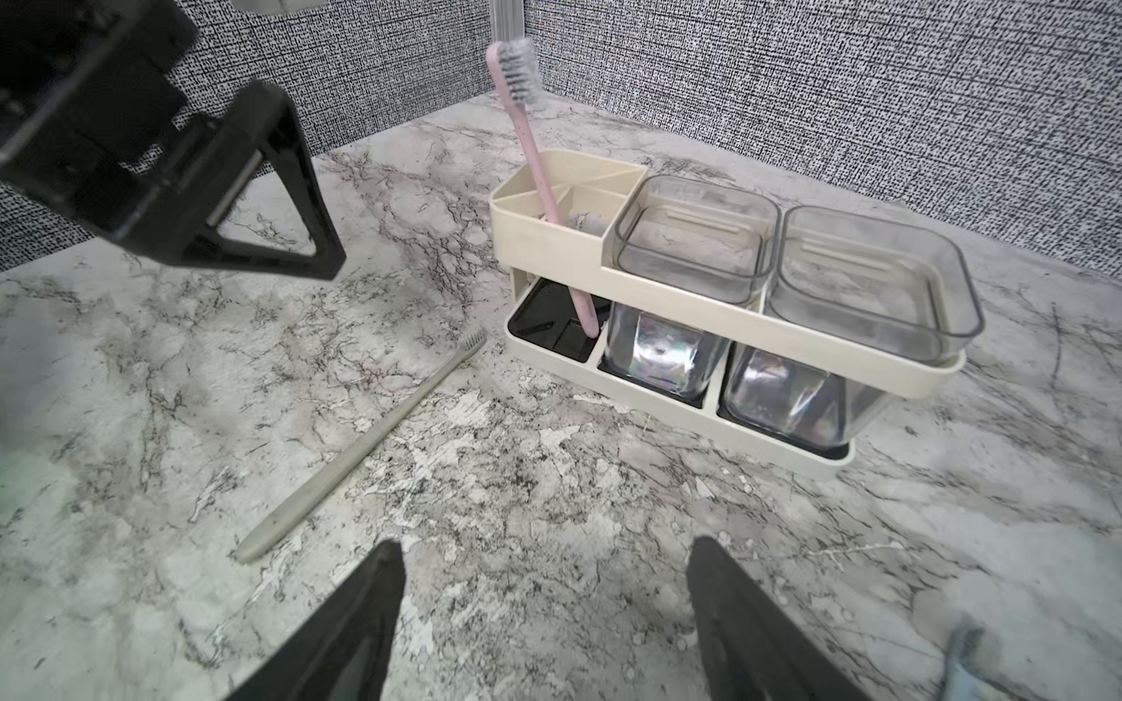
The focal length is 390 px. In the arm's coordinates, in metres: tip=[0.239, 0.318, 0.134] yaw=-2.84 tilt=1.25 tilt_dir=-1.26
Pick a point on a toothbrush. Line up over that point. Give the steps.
Toothbrush: at (512, 62)
Spot straight below the gripper: (554, 658)
Gap right in the image ≈ -0.012 m
Gap up in the image ≈ 0.148 m
Image right, in the arm's axes = (cos(yaw), sin(yaw)) = (cos(-2.84), sin(-2.84)) = (-0.955, -0.297)
Image up, in the arm's axes = (-sin(yaw), cos(yaw)) = (0.297, -0.955)
Move = gap right × image right + gap up × image up = -0.012 × (-0.955, -0.297) + 0.148 × (0.297, -0.955) = (0.055, -0.138) m
Goal = tip + move = (0.239, 0.318) + (0.055, -0.138) = (0.294, 0.180) m
Distance to move = √(0.055² + (-0.138)²) = 0.149 m
Already lined up (within 0.02 m)? 0.149 ≥ 0.02, so no
